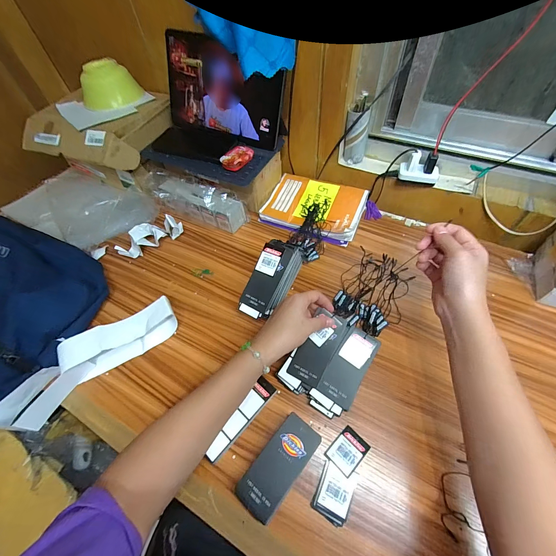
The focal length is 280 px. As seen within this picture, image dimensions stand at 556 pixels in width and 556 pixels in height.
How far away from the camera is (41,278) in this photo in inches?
18.23

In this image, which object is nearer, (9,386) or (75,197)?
(9,386)

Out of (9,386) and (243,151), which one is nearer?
(9,386)

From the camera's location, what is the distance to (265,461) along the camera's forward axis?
1.140ft

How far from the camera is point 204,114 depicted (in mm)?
605

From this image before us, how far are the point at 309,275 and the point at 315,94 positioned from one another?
0.338 metres

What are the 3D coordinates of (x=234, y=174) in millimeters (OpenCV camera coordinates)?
(-86, -200, 546)

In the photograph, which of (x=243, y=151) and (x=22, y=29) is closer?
(x=243, y=151)

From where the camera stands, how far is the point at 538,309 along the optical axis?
46.6 centimetres

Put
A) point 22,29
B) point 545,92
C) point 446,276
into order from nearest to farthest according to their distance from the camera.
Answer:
1. point 446,276
2. point 545,92
3. point 22,29

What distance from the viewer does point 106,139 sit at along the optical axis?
55.2cm

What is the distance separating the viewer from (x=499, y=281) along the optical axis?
1.644ft

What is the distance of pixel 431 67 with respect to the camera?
1.578 feet

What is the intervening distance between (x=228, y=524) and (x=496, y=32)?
771mm

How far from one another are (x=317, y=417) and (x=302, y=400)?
0.030 m

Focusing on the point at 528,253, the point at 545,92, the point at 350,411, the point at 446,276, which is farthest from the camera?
the point at 528,253

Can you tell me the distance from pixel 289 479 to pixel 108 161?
0.634m

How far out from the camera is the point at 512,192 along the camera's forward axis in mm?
514

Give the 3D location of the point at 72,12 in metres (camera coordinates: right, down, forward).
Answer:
(-0.477, -0.614, 0.650)

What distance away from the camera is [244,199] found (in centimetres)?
59.7

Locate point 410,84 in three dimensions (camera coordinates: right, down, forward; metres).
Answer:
(0.241, -0.351, 0.510)

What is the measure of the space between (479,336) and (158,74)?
0.805 metres

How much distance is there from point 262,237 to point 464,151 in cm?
42.3
